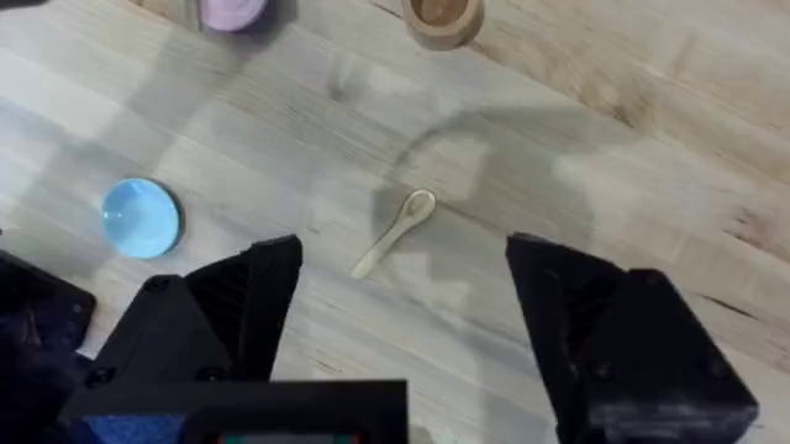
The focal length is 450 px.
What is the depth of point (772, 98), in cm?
37.8
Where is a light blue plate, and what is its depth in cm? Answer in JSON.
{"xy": [141, 220], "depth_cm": 44.4}
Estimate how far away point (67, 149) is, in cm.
44.2
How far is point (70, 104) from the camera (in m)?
0.433
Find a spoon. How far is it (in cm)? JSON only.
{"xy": [417, 207], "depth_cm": 42.2}
